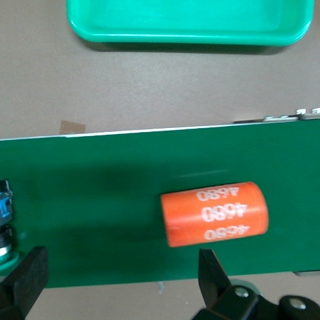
Hey, how wide's the cylinder seen at (213, 214)?
Answer:
0.045 m
What's the physical length of the cylinder seen at (213, 214)?
Answer:
0.087 m
